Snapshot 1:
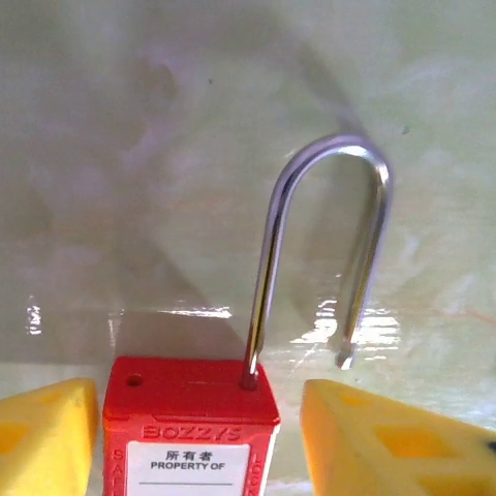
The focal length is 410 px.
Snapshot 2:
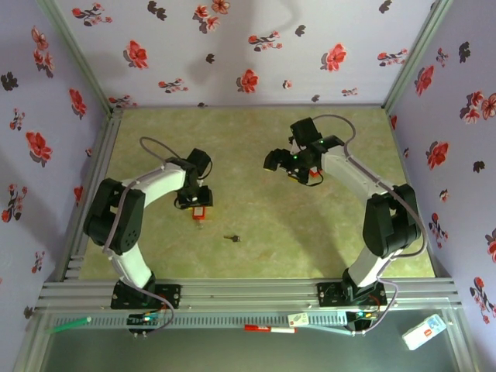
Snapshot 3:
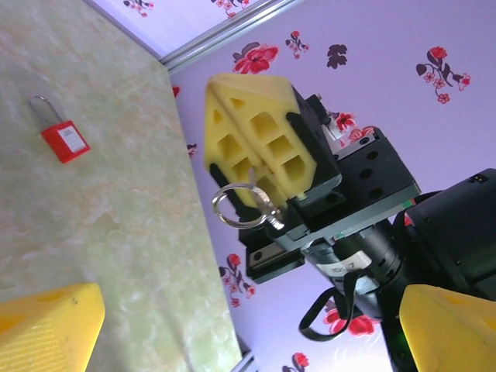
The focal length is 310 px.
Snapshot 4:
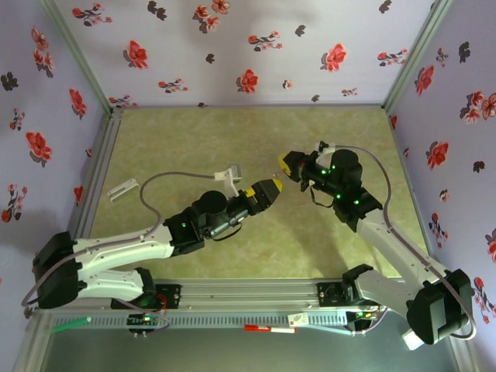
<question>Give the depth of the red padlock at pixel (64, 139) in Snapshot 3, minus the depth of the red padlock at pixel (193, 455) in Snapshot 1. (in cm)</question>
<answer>28.6</answer>
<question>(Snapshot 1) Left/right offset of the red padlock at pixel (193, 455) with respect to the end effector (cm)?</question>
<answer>left: 0.1</answer>
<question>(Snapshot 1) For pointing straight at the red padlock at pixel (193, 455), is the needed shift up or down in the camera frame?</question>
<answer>down</answer>
